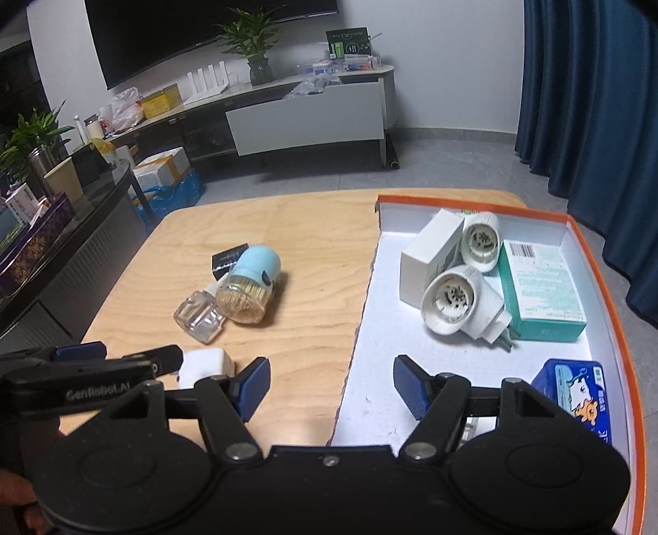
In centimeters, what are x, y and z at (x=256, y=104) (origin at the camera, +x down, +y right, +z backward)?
(-74.3, -30.0, -104.3)

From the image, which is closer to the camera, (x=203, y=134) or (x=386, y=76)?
(x=386, y=76)

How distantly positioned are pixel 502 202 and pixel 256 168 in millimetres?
1316

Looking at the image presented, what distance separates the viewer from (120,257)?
0.588 meters

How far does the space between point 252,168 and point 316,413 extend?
1463 mm

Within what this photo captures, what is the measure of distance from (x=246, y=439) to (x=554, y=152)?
4.948 feet

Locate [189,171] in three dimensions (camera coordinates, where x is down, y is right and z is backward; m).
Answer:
(-0.547, -0.658, -1.241)

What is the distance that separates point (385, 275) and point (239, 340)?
0.153m

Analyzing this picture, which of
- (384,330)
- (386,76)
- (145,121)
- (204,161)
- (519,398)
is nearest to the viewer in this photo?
(519,398)

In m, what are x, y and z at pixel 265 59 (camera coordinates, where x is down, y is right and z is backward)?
(-0.998, -0.284, -1.036)

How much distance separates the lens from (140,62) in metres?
1.064

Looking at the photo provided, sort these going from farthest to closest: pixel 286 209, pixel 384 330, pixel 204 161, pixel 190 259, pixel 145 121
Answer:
pixel 204 161 → pixel 145 121 → pixel 286 209 → pixel 190 259 → pixel 384 330

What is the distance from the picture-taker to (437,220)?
0.834 feet

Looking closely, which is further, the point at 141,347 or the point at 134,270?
the point at 134,270

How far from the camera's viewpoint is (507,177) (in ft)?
3.701

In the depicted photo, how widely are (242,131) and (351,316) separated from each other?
1.070 meters

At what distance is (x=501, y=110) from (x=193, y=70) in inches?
63.77

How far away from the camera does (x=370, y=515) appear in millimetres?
40

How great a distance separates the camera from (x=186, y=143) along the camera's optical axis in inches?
47.70

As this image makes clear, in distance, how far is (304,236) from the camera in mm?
365

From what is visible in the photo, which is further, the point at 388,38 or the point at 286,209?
the point at 388,38

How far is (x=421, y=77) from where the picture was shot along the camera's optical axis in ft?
3.930

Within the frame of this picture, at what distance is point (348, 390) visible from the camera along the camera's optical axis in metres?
0.224
